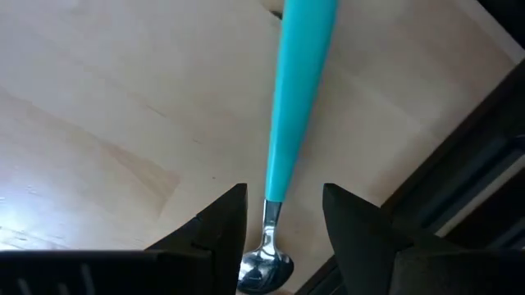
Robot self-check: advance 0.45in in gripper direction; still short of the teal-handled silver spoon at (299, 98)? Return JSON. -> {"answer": true}
